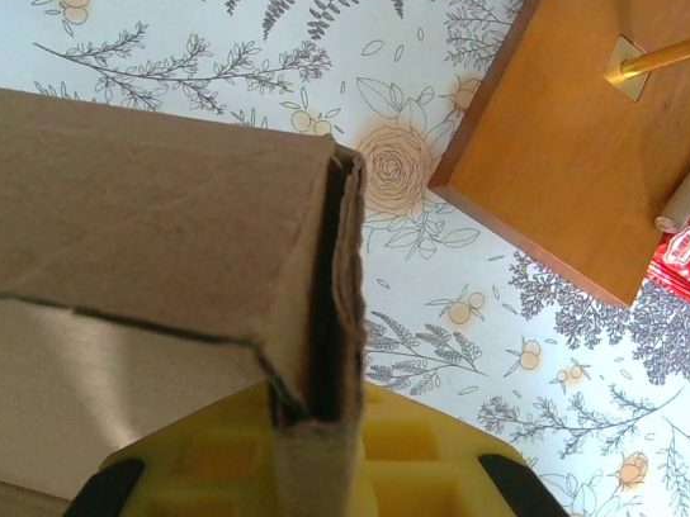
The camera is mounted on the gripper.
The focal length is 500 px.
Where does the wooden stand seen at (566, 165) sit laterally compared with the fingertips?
Right 12.7 cm.
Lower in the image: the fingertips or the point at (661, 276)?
The fingertips.
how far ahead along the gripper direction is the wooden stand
15.4 cm.
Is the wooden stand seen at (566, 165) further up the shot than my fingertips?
Yes.
